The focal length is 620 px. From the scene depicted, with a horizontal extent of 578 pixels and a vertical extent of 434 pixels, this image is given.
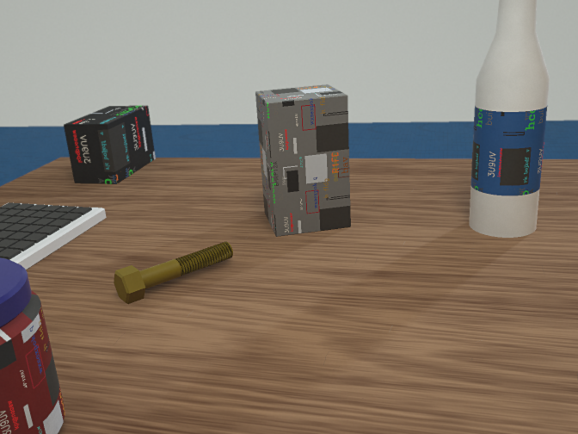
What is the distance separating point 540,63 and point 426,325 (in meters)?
0.250

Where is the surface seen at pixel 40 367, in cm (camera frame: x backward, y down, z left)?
(-32.1, 7.9, 13.1)

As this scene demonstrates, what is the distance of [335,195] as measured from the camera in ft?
1.956

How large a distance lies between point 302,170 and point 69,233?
0.243 meters

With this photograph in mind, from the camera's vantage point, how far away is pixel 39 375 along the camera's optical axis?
1.052ft

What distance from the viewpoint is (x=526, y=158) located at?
1.775 feet

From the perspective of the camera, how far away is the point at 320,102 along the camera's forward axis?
56.2 cm

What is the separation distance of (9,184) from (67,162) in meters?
0.111

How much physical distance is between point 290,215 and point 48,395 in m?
0.312

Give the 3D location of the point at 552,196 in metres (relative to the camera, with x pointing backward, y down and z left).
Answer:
(-0.659, -0.021, -0.278)

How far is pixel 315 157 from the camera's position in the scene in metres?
0.579

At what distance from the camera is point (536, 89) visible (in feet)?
1.709

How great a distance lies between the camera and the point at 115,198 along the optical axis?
0.741 meters

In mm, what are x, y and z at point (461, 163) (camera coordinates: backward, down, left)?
(-792, -68, -219)

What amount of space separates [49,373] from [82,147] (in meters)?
0.508

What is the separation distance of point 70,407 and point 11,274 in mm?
98

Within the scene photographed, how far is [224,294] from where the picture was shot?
1.617ft

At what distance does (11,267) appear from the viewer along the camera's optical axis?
1.083ft
